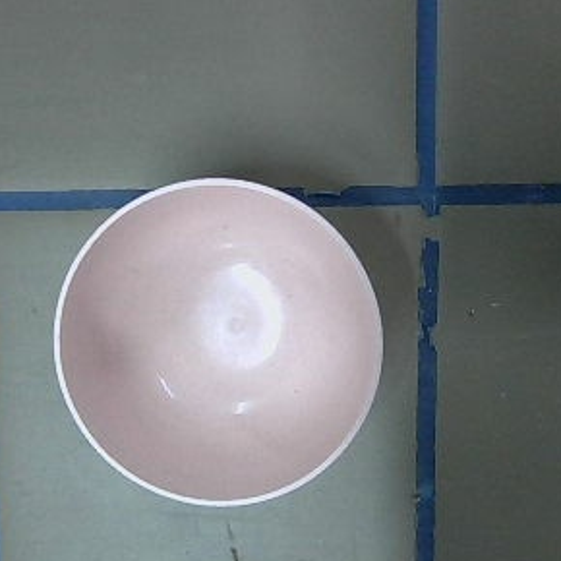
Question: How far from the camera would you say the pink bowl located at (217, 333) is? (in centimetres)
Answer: 46.6 centimeters or so.

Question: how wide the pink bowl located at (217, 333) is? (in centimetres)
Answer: 15.0 centimeters

